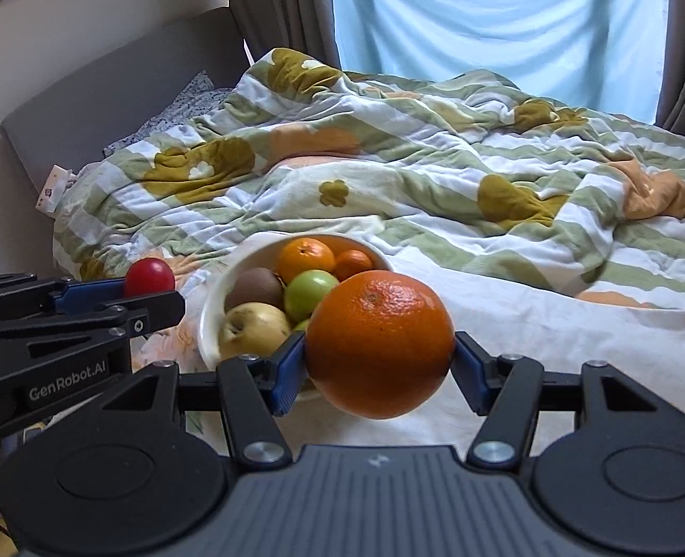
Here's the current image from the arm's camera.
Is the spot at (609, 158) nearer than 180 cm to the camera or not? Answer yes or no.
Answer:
yes
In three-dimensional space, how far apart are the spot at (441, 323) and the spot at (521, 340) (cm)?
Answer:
23.2 cm
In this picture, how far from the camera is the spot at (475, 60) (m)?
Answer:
1.231 m
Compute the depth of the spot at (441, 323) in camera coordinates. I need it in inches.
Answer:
4.8 in
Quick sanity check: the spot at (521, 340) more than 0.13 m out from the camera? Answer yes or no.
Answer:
yes
